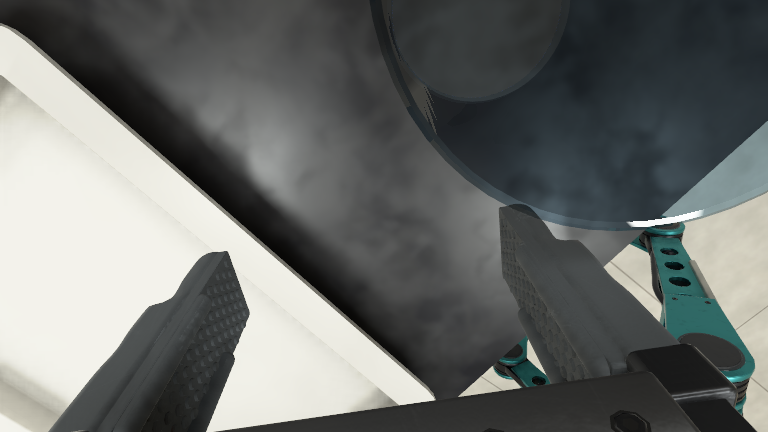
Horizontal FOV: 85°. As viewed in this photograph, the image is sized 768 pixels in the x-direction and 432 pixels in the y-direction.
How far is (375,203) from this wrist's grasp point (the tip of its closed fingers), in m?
0.118

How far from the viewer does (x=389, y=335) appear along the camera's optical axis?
1.008 ft

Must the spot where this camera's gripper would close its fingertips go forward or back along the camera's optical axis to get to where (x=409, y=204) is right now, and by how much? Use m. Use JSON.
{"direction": "forward", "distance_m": 0.116}

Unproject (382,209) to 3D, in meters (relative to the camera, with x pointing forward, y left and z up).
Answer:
(0.270, 0.001, 0.004)

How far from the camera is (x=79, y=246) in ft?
0.899

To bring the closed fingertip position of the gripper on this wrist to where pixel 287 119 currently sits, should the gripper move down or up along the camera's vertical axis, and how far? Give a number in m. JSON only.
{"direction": "up", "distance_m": 0.074}

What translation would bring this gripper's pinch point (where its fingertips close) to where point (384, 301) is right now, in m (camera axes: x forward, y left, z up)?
(0.144, -0.006, -0.043)

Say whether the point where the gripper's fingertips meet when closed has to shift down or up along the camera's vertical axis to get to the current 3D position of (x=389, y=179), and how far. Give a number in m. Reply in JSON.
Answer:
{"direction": "up", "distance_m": 0.039}

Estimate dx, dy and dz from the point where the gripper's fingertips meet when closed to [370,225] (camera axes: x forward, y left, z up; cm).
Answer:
(12.1, 0.3, 1.1)

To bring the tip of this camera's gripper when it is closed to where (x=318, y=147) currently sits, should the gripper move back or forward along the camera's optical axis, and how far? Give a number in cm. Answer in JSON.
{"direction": "forward", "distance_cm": 10.2}

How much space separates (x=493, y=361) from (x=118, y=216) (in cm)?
27.6

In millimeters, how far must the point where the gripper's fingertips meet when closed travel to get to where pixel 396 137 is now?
119

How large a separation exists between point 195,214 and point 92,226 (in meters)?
0.084

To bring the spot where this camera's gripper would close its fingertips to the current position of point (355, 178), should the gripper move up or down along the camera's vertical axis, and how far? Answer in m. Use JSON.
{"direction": "up", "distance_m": 0.040}

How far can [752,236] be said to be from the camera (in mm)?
1309

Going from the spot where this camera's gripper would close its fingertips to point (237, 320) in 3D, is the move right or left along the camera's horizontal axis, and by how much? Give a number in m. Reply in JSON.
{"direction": "left", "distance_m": 0.045}

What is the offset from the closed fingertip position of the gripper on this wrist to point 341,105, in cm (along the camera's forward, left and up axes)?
(9.3, 1.9, 8.1)

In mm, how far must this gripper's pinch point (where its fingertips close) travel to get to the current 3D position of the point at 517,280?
52

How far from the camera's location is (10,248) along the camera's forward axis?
27.5 cm

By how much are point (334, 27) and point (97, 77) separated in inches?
5.44
